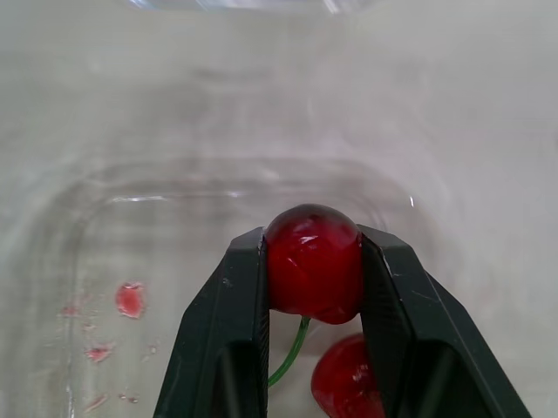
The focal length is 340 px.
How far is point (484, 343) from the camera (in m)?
0.061
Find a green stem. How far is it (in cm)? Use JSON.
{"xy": [295, 346], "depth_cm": 10.2}
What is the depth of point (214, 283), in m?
0.070
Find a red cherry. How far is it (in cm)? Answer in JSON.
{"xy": [315, 265], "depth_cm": 7.9}
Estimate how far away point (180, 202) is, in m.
0.113
